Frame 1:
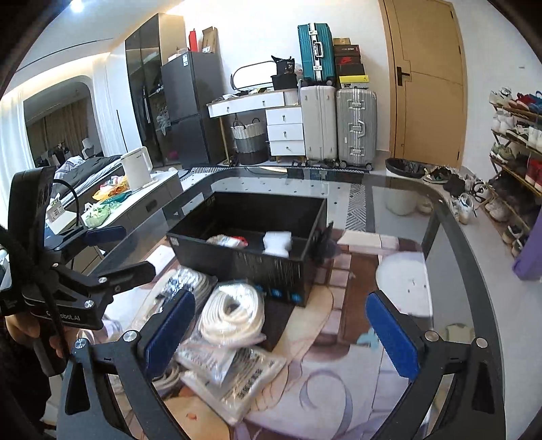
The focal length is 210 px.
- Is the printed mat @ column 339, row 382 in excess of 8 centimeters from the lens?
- yes
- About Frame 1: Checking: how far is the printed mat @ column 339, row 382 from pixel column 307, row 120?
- 186.9 centimeters
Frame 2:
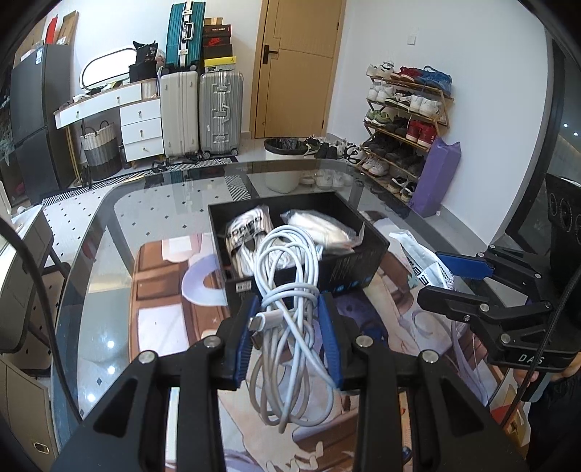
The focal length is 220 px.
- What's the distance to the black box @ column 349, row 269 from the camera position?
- 22.5 centimeters
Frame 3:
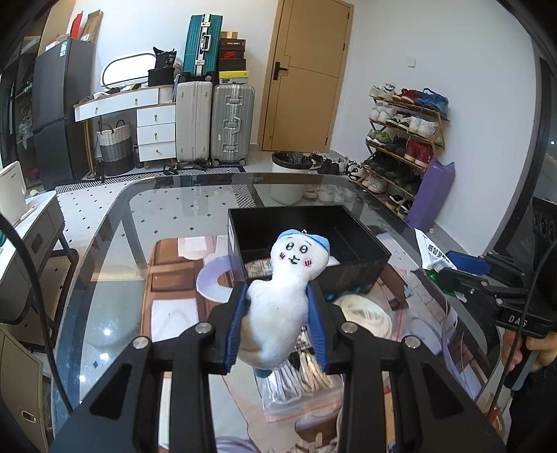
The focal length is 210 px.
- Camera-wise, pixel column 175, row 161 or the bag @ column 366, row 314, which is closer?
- the bag @ column 366, row 314
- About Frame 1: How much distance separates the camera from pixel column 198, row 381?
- 13.7 centimeters
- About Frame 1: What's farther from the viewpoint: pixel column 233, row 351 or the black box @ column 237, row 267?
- the black box @ column 237, row 267
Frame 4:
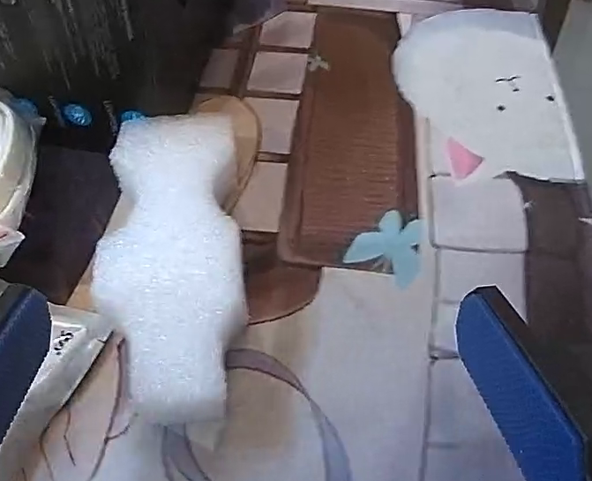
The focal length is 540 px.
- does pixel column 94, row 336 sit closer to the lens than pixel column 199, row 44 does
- yes
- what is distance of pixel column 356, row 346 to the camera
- 14.9 centimeters
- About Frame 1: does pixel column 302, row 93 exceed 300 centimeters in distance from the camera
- no
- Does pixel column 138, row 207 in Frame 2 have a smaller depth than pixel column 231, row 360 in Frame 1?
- no
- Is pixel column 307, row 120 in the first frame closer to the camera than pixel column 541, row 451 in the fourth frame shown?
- no
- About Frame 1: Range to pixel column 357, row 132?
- 151.8 centimeters
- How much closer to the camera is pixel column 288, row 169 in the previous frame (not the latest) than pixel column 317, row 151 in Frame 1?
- 59.4 centimeters
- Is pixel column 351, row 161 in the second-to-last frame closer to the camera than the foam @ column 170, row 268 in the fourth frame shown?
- no
